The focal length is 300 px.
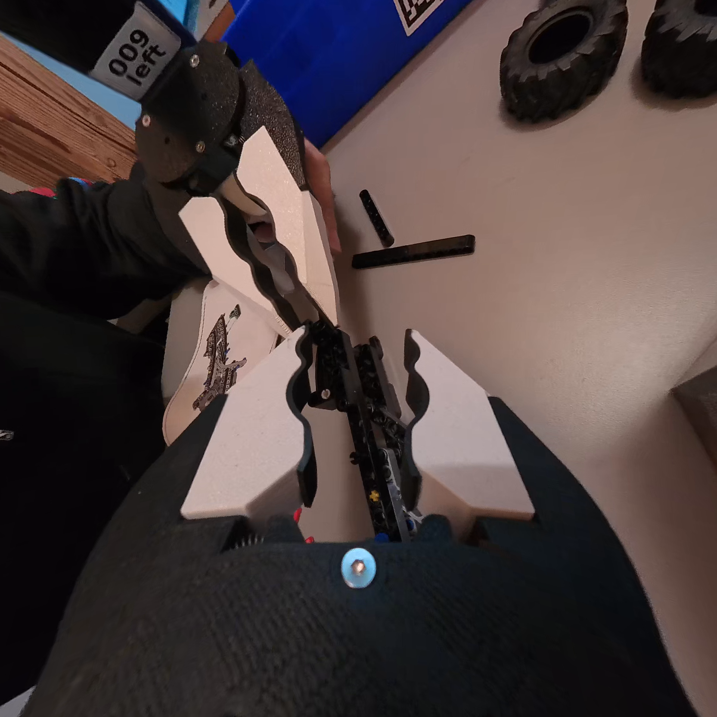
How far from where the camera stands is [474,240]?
0.572ft

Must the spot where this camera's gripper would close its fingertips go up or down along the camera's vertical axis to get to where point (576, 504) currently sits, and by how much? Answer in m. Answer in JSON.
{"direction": "down", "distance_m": 0.045}

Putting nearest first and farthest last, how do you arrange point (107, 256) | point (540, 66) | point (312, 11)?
point (540, 66) < point (312, 11) < point (107, 256)

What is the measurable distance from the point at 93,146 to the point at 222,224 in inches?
32.42

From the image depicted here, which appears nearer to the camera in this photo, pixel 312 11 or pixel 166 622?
pixel 166 622

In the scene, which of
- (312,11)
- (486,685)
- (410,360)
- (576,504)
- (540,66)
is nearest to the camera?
(486,685)

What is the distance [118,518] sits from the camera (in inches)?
2.37

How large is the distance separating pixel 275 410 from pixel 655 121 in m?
0.214

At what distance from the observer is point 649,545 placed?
11.2 centimetres

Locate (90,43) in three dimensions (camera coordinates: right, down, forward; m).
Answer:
(-0.111, -0.131, 0.125)

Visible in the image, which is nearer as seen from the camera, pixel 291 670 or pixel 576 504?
pixel 291 670

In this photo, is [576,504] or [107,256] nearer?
[576,504]

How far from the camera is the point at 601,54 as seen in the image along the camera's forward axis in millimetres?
143

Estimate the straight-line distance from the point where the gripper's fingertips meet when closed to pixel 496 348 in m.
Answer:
0.073

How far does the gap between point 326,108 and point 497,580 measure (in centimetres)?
32.8

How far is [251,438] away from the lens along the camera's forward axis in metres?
0.077

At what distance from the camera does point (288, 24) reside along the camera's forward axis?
0.660 feet

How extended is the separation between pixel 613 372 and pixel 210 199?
0.688 feet

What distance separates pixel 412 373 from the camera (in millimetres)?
106

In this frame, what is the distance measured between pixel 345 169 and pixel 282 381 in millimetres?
237

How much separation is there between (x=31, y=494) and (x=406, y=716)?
0.328 metres

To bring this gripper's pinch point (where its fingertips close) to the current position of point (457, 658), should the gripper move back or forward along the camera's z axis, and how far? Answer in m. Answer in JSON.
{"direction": "back", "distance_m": 0.112}

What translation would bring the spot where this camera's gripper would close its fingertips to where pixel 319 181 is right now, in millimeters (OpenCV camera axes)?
(-23, -89, 23)

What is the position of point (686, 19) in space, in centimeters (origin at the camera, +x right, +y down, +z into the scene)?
(13.3, -13.7, 12.2)

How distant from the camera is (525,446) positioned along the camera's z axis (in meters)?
0.076

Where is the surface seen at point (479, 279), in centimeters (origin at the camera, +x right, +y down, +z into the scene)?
(6.9, -4.5, 17.2)

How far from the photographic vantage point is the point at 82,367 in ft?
0.939
